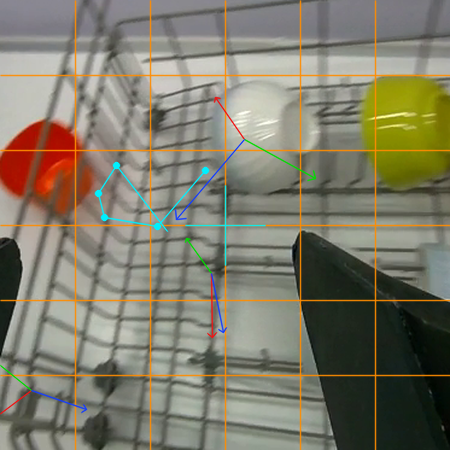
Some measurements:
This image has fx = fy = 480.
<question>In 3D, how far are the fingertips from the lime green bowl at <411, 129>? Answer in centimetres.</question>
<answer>35 cm</answer>
